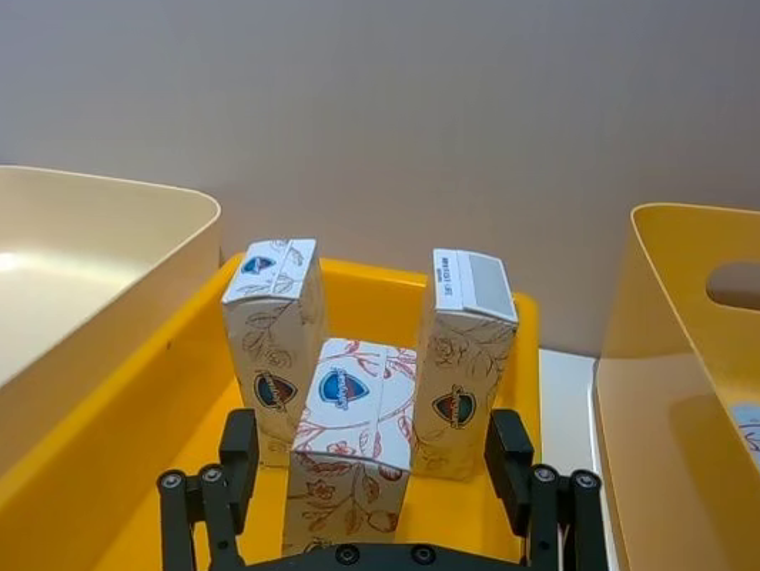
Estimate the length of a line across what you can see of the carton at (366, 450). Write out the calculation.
True span ≈ 3.4 cm
Endpoints: (293, 444), (411, 455)
Span in pixels = √((411 − 293)² + (455 − 444)²) = 119 px
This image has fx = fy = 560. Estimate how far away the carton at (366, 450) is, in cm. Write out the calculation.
Depth = focal length × true span ÷ span in pixels = 560 × 3.4 ÷ 119 = 16.0 cm
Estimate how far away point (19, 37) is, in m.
0.401
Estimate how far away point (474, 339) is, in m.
0.236
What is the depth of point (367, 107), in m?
0.354
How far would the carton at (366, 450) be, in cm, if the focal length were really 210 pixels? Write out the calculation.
Depth = focal length × true span ÷ span in pixels = 210 × 3.4 ÷ 119 = 6.0 cm
